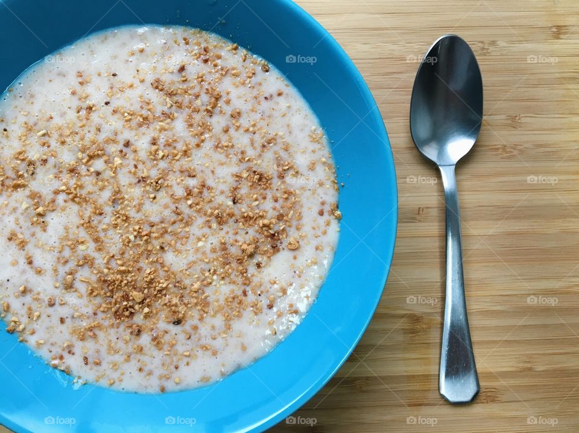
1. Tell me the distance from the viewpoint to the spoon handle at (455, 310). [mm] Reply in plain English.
The camera sees the spoon handle at (455, 310) at a depth of 328 mm.
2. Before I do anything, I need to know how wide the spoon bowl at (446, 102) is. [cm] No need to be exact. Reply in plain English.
In reality, the spoon bowl at (446, 102) is 4 cm wide.
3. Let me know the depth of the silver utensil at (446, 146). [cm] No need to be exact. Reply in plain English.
The silver utensil at (446, 146) is at a depth of 33 cm.
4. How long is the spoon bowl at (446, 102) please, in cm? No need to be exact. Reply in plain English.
The object referred to as the spoon bowl at (446, 102) is roughly 7 cm long.
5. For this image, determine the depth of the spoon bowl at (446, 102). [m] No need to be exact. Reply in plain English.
The spoon bowl at (446, 102) sits 0.34 m from the camera.
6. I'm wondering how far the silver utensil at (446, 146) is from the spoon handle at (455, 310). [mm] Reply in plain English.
The actual distance between the spoon handle at (455, 310) and the silver utensil at (446, 146) is close to 83 mm.
